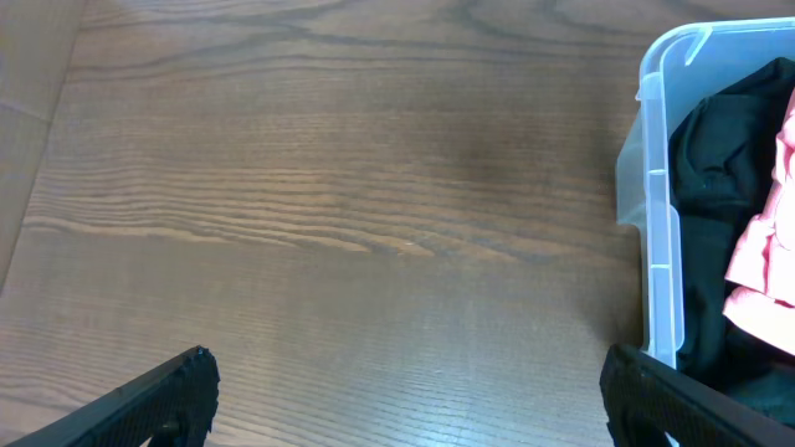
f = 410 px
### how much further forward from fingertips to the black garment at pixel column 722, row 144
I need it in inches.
7.0 inches

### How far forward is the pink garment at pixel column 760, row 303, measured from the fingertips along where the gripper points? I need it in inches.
4.5 inches

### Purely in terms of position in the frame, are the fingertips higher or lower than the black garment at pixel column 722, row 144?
lower

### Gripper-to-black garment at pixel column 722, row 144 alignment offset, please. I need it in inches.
right by 8.0 inches, up by 0.3 inches

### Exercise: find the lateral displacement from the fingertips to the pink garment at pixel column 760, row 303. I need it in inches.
right by 8.1 inches

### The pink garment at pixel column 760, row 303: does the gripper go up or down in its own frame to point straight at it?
down

